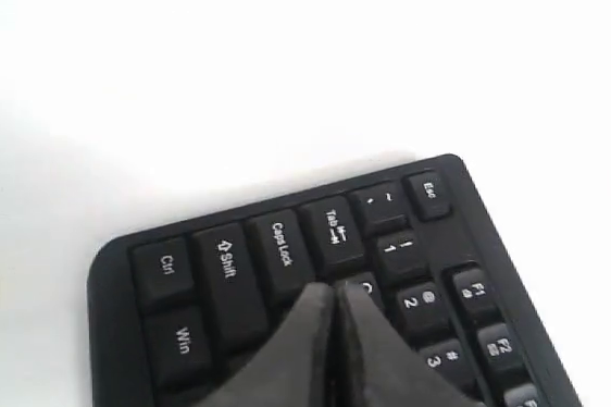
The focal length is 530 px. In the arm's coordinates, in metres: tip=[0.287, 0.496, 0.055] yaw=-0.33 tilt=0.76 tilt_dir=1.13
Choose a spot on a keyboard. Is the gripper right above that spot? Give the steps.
Keyboard: pixel (189, 295)
Spot straight below the gripper: (305, 378)
Error right in the picture: about -0.039 m
Error up in the picture: about 0.022 m
Picture right, in the arm's axes = (cos(yaw), sin(yaw)) = (cos(-0.33), sin(-0.33)) = (0.946, -0.324)
Picture up, in the arm's axes = (-sin(yaw), cos(yaw)) = (0.324, 0.946)
Move = error right * picture right + error up * picture up = -0.039 * (0.946, -0.324) + 0.022 * (0.324, 0.946) = (-0.030, 0.033) m
New position = tip + move = (0.287, 0.496) + (-0.030, 0.033) = (0.257, 0.529) m
Distance to move = sqrt((-0.030)^2 + 0.033^2) = 0.045 m
Lined up (within 0.02 m)? 0.045 >= 0.02, so no
